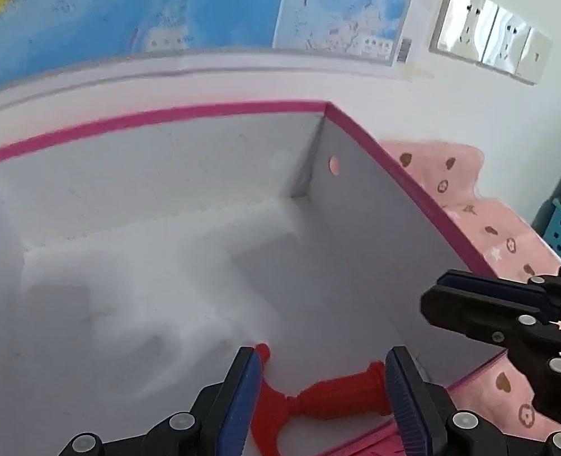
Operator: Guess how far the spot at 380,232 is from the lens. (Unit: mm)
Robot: roughly 250 mm
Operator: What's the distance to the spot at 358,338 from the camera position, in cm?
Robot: roughly 23.8 cm
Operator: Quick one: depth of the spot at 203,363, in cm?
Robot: roughly 21.1 cm
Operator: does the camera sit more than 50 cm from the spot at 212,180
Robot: no
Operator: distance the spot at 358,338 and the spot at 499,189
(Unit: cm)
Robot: roughly 49.4 cm
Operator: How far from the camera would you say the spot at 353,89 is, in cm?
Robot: roughly 32.6 cm
